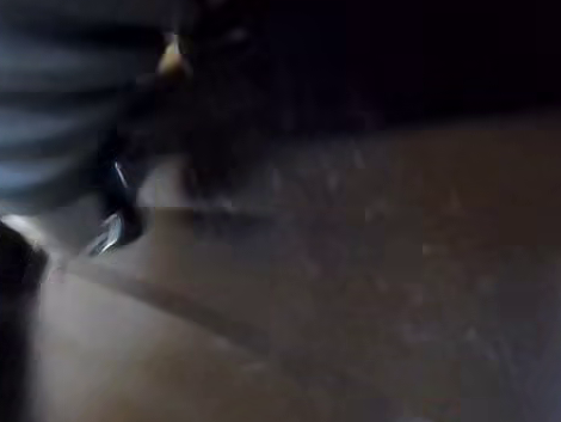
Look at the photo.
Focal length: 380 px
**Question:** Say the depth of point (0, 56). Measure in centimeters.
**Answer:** The range from the camera to point (0, 56) is 7.9 cm.

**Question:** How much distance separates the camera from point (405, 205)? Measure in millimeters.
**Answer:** Point (405, 205) lies at roughly 107 mm from the camera.

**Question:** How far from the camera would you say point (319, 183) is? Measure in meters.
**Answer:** Point (319, 183) appears at a camera distance of 0.120 m.

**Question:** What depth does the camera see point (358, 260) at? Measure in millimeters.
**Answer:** Point (358, 260) sits 114 mm from the camera.

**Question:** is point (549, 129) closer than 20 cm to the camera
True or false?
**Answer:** True.

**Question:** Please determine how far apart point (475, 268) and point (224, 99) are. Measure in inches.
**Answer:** In the real scene, point (475, 268) and point (224, 99) are separated by 3.7 in, point to point.

